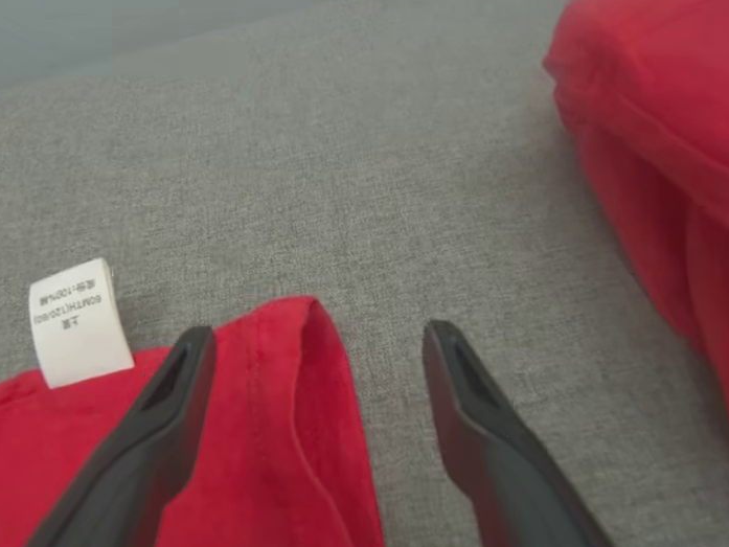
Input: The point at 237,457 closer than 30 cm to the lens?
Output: yes
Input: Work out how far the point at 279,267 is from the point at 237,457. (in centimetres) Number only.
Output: 6.6
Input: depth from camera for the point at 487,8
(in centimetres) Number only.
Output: 24.1
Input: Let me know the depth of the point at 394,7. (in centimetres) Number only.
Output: 25.4
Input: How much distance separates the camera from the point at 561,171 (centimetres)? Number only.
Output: 17.9
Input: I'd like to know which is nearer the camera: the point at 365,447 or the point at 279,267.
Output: point at 365,447
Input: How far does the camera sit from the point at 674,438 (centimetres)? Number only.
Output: 12.9
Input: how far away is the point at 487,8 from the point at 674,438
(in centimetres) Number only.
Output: 19.6
